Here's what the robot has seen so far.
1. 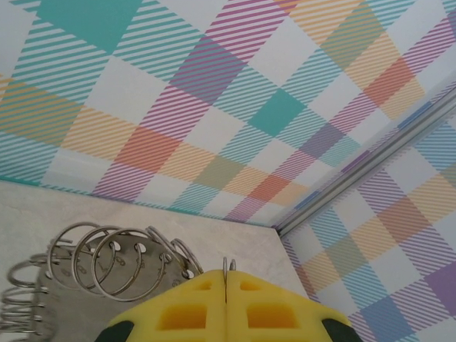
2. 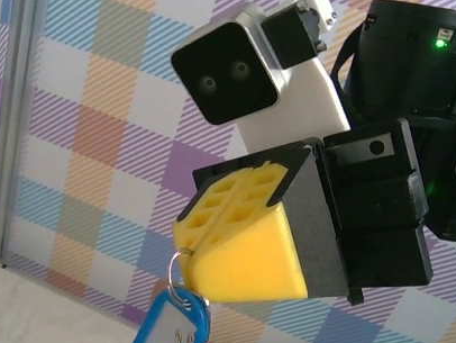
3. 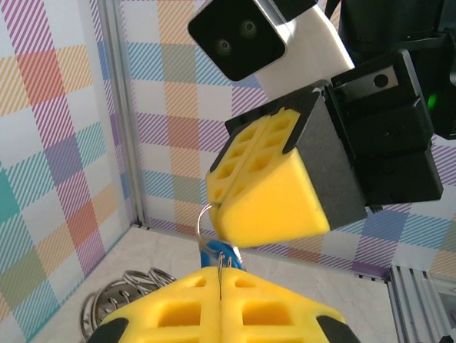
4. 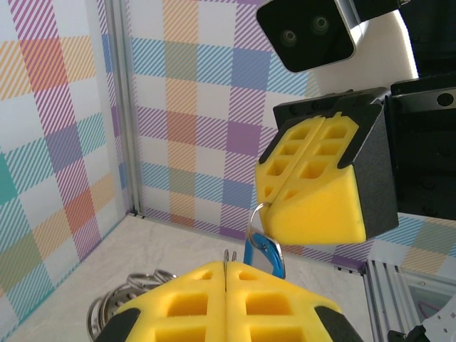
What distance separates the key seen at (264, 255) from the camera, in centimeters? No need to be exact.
11 centimeters.

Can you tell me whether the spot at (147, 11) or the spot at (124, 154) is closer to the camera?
The spot at (147, 11).

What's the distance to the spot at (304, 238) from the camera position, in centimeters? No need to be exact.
11 centimeters.

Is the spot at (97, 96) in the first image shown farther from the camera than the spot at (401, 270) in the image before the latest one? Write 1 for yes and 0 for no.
0

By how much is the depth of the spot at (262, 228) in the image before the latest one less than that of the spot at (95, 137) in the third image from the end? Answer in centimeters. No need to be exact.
65 centimeters.

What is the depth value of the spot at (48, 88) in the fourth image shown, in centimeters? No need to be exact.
54 centimeters.

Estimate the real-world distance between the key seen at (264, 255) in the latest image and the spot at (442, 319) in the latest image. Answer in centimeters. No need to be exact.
50 centimeters.

